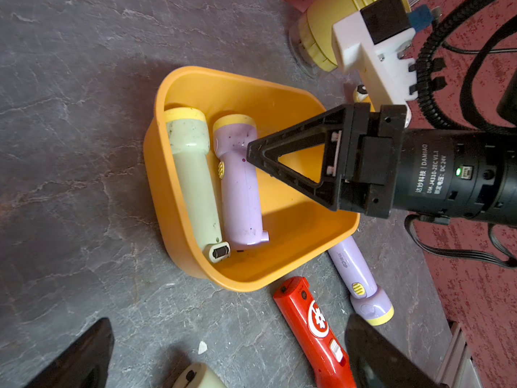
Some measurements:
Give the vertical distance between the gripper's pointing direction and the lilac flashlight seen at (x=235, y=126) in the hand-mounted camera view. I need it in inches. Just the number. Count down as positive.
-1.3
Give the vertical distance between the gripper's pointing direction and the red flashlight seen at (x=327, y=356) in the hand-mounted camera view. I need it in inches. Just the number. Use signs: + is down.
6.2
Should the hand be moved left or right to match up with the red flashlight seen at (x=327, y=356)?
right
